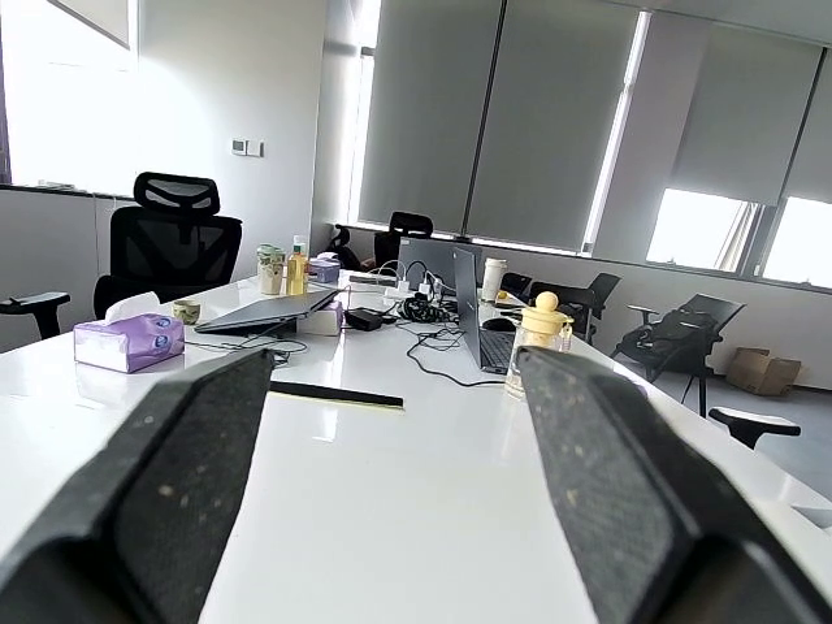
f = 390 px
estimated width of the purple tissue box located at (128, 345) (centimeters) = 8.0
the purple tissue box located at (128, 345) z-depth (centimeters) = 57.1
